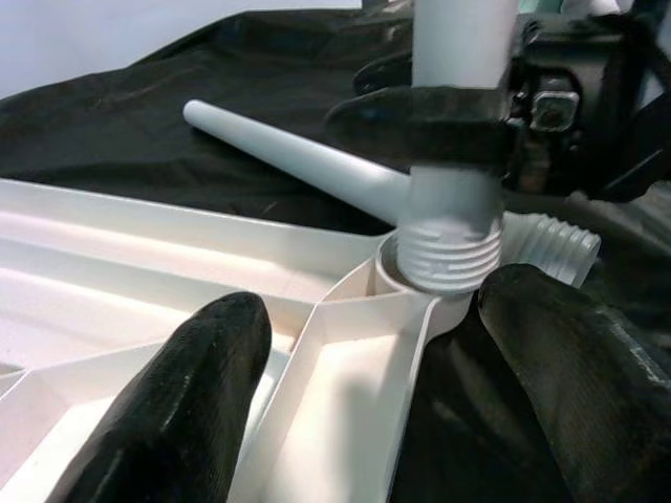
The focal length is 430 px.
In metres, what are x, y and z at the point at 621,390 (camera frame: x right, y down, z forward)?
(0.040, 0.019, 0.060)

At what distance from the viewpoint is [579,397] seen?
0.069 metres

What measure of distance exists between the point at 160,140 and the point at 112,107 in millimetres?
90

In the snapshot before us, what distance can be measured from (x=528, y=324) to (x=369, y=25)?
54.6 cm

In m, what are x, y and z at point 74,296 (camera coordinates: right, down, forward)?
(-0.149, 0.023, 0.238)

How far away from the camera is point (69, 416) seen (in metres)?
0.189

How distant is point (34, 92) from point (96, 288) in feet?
1.038

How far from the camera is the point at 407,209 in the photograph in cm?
19.6

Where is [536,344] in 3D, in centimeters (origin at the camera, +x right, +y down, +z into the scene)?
(3.7, 1.7, 8.1)

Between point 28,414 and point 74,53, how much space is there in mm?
473

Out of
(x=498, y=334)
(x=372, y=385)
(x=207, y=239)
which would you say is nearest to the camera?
(x=498, y=334)

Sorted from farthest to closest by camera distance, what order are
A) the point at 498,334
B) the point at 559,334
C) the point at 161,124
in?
the point at 161,124
the point at 498,334
the point at 559,334

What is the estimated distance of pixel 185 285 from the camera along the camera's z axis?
22.4cm

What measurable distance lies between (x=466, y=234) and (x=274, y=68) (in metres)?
0.401

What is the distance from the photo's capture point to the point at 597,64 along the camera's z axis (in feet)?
0.448

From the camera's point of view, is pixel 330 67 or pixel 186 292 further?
pixel 330 67

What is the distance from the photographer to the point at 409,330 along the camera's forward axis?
200 millimetres

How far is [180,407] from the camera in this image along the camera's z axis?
6.0cm

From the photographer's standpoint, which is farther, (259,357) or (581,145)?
(581,145)

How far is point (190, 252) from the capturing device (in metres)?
0.273

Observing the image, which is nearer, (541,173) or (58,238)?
(541,173)

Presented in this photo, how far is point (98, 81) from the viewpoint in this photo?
0.461 meters

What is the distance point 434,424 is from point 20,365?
0.200m
